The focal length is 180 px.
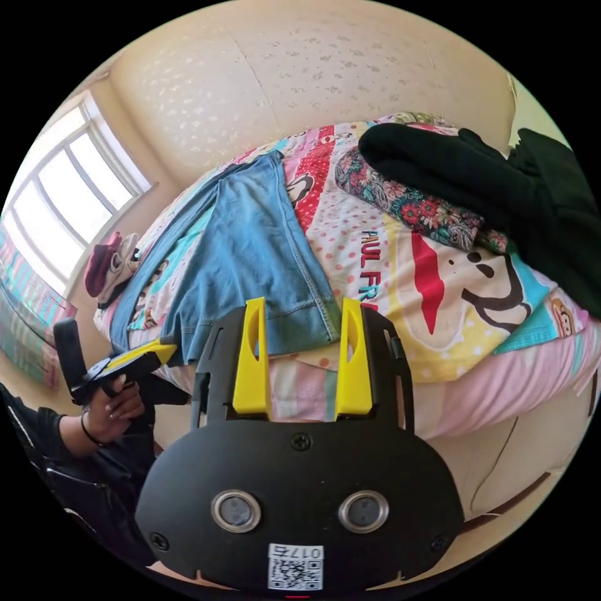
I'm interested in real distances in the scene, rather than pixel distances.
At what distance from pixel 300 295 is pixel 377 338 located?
0.122m

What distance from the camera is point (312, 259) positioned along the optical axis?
0.221 metres

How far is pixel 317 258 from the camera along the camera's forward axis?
0.743 feet

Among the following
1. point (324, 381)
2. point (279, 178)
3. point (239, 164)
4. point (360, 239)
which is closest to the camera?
point (324, 381)

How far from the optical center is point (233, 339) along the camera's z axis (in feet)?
0.280

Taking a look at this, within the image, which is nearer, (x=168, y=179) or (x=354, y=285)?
(x=354, y=285)

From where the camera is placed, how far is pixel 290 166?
514 mm

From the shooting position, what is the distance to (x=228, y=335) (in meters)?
0.087

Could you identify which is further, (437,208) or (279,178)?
(279,178)

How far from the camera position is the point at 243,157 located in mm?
1097

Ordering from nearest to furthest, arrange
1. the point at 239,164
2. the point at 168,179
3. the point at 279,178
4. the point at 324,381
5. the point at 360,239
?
the point at 324,381 → the point at 360,239 → the point at 279,178 → the point at 239,164 → the point at 168,179

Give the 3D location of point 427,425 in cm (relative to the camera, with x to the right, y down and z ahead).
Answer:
(12.1, 11.3, 11.9)

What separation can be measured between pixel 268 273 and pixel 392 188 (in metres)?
0.221

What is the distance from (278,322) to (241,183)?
634 millimetres

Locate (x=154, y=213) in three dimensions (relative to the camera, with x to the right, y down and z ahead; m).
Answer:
(-1.608, -1.025, 1.366)

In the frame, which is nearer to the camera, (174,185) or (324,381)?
(324,381)

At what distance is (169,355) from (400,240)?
37.0cm

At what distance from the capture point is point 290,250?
0.806 feet

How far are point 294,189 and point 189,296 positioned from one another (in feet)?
1.130

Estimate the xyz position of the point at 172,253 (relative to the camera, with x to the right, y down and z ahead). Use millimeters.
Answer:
(-406, -169, 456)

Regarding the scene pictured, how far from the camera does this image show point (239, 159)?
43.40 inches

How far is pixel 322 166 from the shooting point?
1.395 feet

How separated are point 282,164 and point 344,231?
1.809ft
